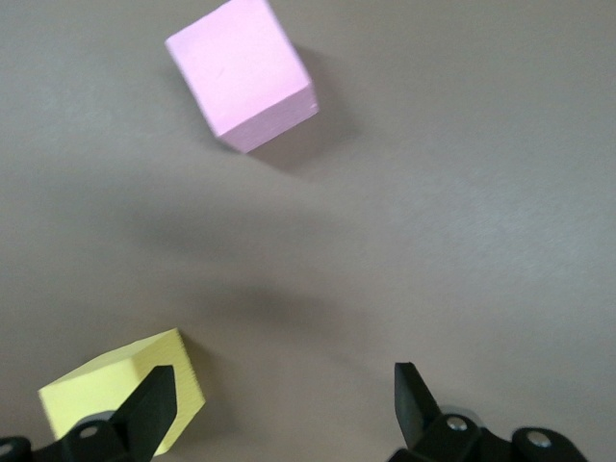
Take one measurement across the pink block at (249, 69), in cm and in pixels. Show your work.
Real size ≈ 6.0 cm
Edge pixels: (196, 100), (292, 46)
Size in pixels = √((292 - 196)² + (100 - 46)²) = 110 px
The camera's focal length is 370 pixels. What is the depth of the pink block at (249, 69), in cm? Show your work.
Depth = focal length × real size / size in pixels = 370 × 6.0 / 110 = 20.2 cm
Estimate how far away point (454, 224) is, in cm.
25.3
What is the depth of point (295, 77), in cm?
20.1
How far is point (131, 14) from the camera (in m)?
0.269
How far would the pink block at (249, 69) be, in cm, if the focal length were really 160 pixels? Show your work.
Depth = focal length × real size / size in pixels = 160 × 6.0 / 110 = 8.7 cm
